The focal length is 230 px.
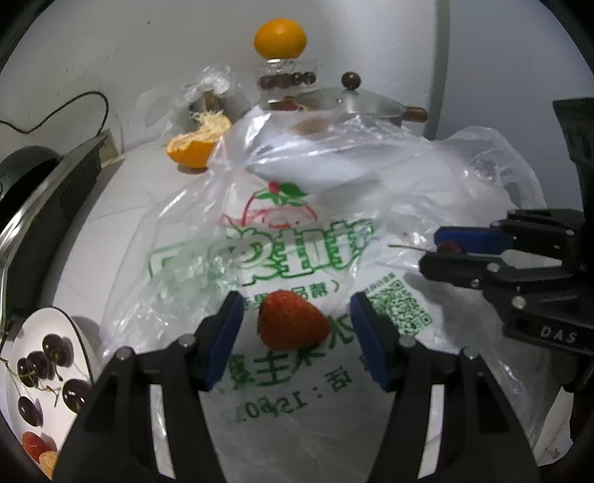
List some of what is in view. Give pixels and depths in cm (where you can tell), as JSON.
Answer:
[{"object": "red strawberry", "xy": [293, 325], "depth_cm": 10.9}, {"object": "printed clear plastic bag", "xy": [297, 256]}, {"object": "white plate", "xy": [22, 331]}]

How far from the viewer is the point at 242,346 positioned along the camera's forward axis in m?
0.13

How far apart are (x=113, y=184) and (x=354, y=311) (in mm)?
411

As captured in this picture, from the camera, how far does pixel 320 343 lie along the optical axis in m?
0.13

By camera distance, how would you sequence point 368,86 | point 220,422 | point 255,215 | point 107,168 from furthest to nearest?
point 368,86
point 107,168
point 255,215
point 220,422

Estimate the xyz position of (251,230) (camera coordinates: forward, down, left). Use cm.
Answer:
(15.9, -0.7, 3.1)

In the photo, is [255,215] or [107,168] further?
[107,168]

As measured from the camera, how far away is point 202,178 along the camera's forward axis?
11.6 cm

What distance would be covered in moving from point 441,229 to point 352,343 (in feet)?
0.33

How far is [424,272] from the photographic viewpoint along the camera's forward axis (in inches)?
4.80

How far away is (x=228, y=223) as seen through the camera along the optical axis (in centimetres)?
13.9

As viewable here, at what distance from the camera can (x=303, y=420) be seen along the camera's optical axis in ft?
0.31

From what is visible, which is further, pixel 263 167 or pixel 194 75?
pixel 194 75

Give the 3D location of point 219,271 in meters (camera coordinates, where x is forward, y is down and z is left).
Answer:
(0.146, 0.021, 0.051)

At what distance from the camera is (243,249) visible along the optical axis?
16.8 cm

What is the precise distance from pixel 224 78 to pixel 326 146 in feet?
1.14

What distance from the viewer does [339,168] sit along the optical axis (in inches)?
5.12

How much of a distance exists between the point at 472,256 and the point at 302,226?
0.13m
